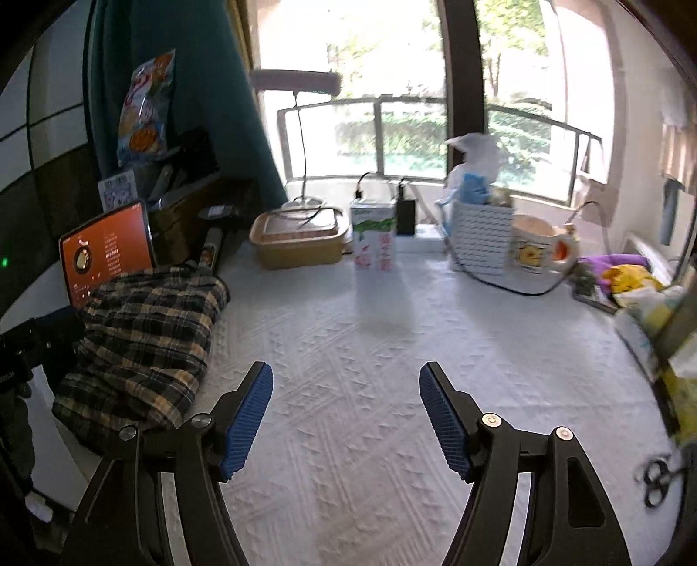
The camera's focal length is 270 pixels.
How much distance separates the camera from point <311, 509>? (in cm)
about 16.0 centimetres
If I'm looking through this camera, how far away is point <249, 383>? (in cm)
about 9.3 centimetres
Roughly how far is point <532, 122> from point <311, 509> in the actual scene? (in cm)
about 227.1 centimetres
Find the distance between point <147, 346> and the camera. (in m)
about 0.249 metres
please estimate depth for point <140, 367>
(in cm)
about 23.1 centimetres
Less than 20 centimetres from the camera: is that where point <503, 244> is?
no
